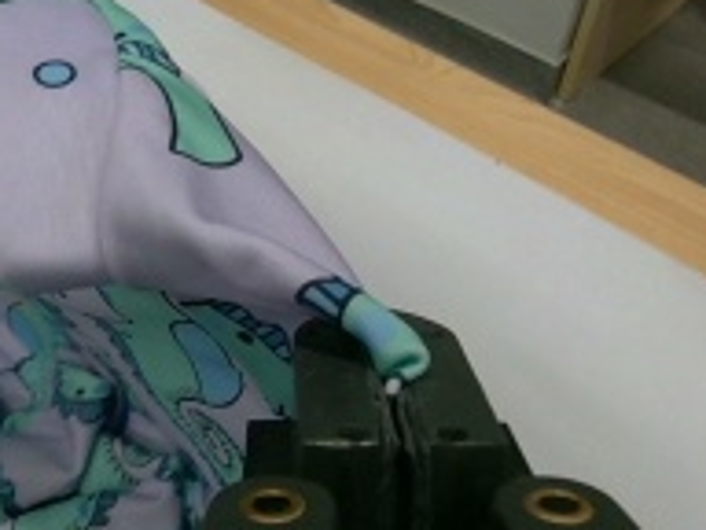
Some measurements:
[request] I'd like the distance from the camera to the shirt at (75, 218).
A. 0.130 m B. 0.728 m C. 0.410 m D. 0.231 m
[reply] A
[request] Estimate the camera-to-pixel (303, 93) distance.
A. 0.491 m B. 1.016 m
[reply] A
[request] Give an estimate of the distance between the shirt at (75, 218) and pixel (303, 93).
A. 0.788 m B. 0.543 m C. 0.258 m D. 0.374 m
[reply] D
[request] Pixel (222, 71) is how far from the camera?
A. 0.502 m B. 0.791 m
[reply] A
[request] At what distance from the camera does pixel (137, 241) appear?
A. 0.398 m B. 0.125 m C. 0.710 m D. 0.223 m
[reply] B
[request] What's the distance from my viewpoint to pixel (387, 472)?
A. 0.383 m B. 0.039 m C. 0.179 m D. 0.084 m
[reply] D
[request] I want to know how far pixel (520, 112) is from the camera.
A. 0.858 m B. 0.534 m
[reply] B
